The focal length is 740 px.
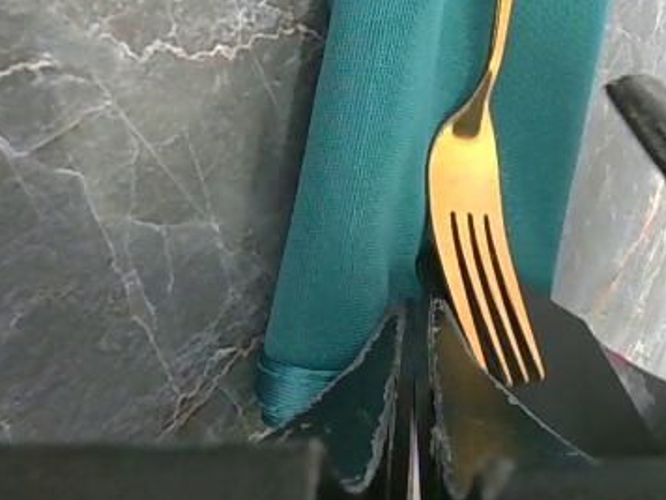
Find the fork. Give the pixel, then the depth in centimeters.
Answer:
(485,197), 15.9 centimeters

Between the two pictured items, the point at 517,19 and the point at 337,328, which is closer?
the point at 337,328

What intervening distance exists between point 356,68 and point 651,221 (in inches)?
7.44

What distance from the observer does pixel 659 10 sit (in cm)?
24.3

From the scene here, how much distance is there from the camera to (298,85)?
128 mm

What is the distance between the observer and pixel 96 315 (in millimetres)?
107

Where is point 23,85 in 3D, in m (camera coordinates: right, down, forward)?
(-0.038, -0.020, 0.094)

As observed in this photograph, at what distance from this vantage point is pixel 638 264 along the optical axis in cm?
26.9

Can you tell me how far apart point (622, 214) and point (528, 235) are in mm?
100

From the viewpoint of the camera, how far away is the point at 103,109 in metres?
0.103

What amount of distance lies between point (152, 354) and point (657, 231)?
228mm

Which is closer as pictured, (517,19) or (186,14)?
(186,14)

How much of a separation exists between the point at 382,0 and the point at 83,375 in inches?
3.06

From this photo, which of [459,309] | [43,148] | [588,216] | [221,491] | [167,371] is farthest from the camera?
[588,216]

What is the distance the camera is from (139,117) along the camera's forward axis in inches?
4.19

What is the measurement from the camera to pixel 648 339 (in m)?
0.295

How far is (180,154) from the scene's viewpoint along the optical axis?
0.369 feet

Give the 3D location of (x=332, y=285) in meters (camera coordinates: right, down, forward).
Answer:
(0.000, 0.006, 0.132)
